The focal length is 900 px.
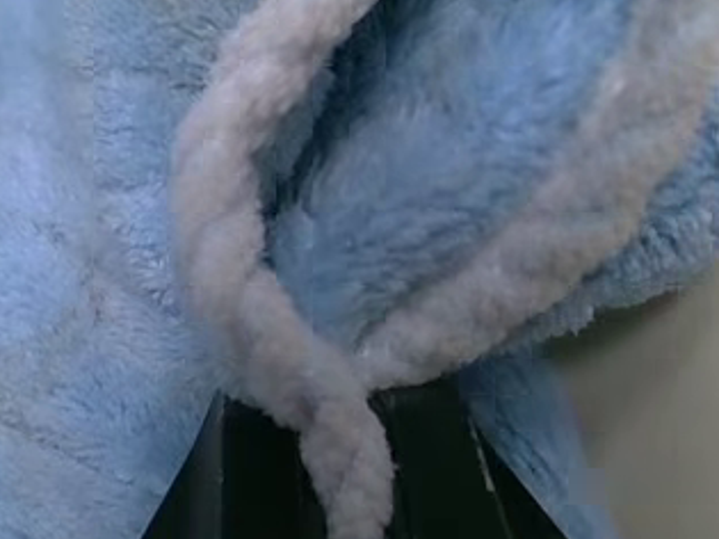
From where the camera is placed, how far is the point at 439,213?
0.238 ft

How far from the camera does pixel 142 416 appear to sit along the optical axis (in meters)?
0.094

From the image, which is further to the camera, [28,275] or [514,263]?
[28,275]

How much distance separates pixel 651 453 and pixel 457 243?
35 mm

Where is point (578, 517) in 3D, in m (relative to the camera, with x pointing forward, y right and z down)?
(0.091, 0.021, 0.024)

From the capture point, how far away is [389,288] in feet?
0.242

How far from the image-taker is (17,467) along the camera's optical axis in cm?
9.8

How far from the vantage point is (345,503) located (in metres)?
0.065

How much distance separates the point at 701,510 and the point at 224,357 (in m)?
0.050

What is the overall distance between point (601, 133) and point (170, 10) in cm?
4.3

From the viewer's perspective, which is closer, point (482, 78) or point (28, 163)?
point (482, 78)

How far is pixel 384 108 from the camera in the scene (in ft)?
0.255

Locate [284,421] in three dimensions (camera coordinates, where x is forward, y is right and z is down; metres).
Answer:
(0.069, -0.006, 0.012)

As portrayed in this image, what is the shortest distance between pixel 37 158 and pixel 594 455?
72 mm

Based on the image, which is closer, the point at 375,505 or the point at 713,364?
the point at 375,505

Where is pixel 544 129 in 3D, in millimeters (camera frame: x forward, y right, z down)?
(72, 14, -11)

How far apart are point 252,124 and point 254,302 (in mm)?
14

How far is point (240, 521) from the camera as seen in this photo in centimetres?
6.1

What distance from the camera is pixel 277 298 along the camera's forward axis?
70mm

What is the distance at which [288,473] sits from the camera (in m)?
0.065
